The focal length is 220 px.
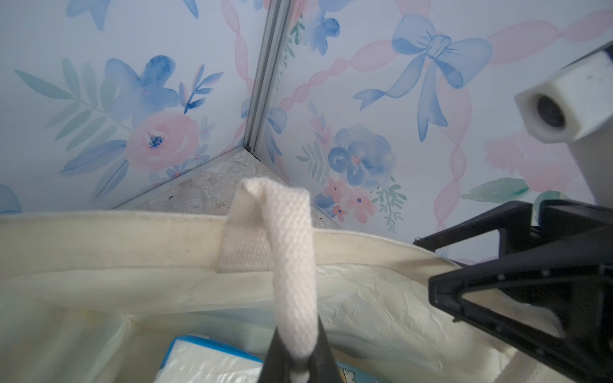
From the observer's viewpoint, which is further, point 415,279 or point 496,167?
point 496,167

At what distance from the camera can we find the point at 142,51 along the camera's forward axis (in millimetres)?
294

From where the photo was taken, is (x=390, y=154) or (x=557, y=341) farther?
(x=390, y=154)

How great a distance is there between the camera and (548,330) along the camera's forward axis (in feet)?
0.343

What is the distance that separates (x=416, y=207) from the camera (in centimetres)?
48.2

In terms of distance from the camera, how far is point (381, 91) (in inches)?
16.42

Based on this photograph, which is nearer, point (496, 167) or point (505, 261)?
point (505, 261)

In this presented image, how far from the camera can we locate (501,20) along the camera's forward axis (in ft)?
1.001

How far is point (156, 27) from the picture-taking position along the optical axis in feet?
0.957

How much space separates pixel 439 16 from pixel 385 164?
0.236 meters

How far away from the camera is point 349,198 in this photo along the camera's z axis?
56.7 centimetres

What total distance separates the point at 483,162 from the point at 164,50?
530 millimetres

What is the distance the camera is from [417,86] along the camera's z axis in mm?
385

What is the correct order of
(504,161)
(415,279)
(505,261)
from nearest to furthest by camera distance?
(505,261) < (415,279) < (504,161)

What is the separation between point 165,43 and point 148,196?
24.5 cm

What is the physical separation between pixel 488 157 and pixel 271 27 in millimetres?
457

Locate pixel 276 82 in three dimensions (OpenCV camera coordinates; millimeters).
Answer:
(-72, -241, 526)

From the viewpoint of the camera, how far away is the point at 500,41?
314 mm

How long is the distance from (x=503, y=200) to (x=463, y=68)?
0.731 ft

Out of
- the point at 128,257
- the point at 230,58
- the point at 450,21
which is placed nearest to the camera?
the point at 128,257

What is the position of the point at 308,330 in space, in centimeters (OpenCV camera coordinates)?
(0.1, 4.0, 6.6)

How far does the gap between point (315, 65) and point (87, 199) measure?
18.23 inches

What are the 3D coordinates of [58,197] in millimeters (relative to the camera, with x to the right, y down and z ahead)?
(-354, 7, 302)
